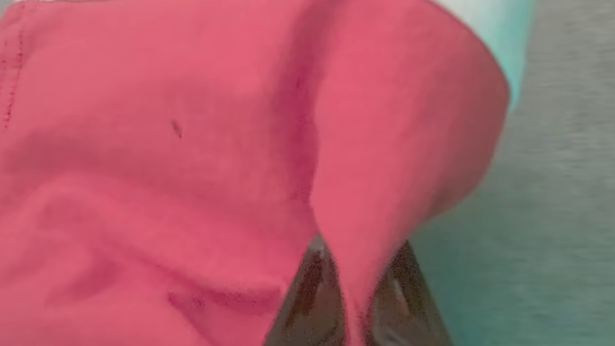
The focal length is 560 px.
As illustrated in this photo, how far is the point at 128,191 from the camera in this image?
0.129 m

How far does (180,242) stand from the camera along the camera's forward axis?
12.0 centimetres

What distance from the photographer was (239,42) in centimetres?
12.0

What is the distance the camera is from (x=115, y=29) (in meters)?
0.146

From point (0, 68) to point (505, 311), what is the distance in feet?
0.513

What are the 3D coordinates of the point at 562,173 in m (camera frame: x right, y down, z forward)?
(0.066, 0.000, 0.139)

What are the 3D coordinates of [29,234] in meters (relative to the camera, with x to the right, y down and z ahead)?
(-0.066, 0.015, 0.137)

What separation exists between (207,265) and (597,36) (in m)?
0.124

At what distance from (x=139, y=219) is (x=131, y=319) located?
0.86 inches

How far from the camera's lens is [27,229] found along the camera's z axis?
0.453ft

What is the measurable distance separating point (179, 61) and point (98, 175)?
3.3 cm

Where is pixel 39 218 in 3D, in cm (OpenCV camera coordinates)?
(-6.4, 1.1, 13.7)

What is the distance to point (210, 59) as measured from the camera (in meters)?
0.121

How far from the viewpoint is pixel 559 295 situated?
12.7 centimetres

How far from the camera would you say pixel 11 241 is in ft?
0.454

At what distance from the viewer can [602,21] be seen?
0.509ft

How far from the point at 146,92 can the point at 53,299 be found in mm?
50

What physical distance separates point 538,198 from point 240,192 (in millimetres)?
76
